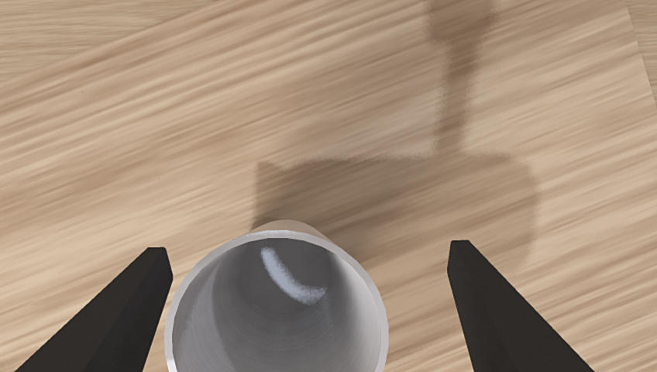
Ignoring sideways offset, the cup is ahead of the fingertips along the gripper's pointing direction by 73 mm.
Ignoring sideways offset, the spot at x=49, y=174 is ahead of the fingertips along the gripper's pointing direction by 105 mm.
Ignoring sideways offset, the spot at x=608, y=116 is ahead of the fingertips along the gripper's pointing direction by 140 mm.
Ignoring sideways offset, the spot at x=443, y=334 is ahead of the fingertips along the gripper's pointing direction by 73 mm.
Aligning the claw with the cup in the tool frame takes 25 mm to the left and 101 mm down.
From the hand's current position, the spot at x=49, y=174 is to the left.
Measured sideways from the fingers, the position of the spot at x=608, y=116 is 188 mm to the right.
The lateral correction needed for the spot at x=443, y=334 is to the right.
